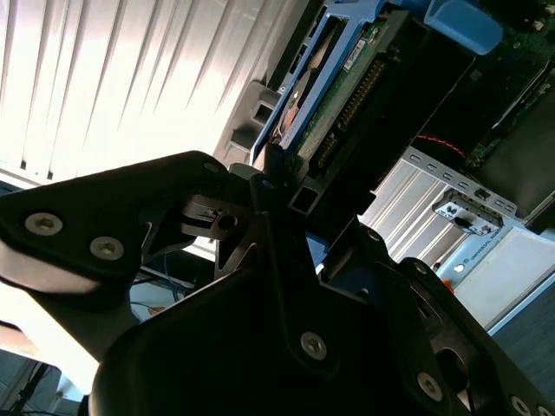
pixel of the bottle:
bottle not visible
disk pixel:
(334, 82)
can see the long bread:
no
